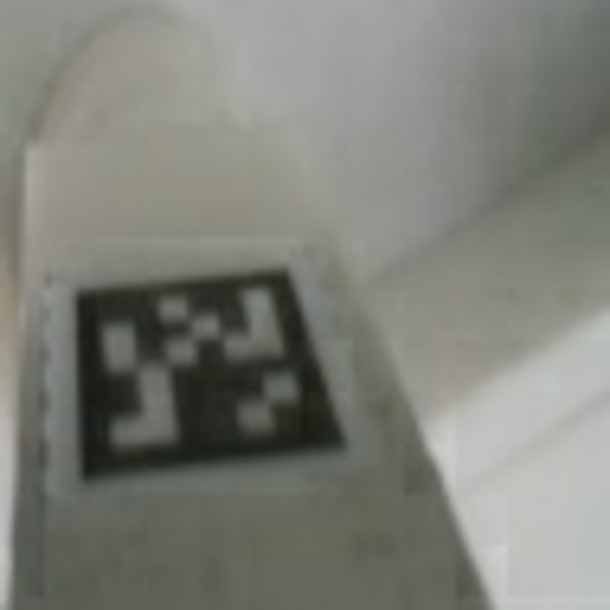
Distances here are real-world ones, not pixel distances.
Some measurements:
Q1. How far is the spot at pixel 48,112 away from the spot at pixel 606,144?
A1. Roughly 80 mm.

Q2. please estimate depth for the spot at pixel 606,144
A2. Maybe 153 mm.

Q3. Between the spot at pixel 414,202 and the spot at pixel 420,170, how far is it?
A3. About 3 mm, straight-line.

